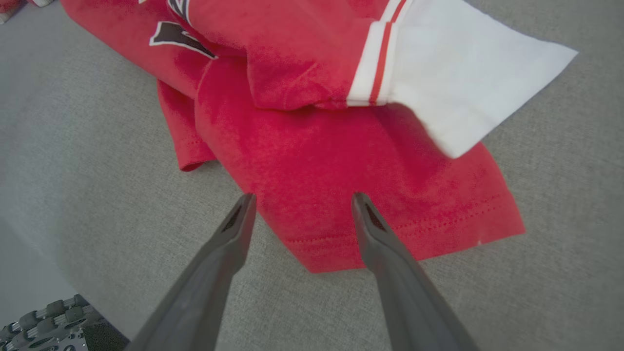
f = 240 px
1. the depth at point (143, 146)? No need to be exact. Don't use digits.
sixteen centimetres
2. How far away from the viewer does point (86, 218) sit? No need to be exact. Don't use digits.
sixteen centimetres
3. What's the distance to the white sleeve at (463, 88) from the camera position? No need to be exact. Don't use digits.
fourteen centimetres
